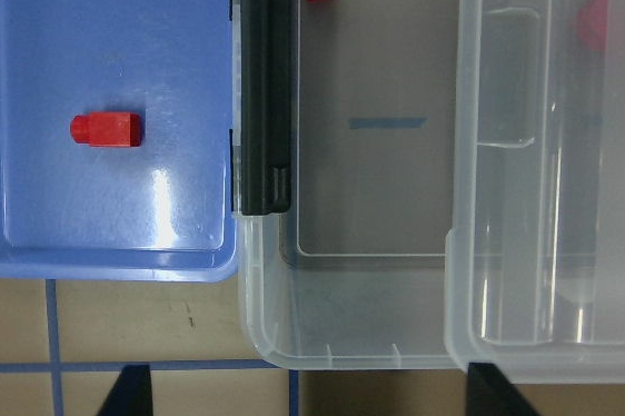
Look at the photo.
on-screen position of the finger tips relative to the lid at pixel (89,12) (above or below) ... below
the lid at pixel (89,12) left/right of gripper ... left
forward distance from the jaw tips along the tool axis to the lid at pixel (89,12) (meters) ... 0.34
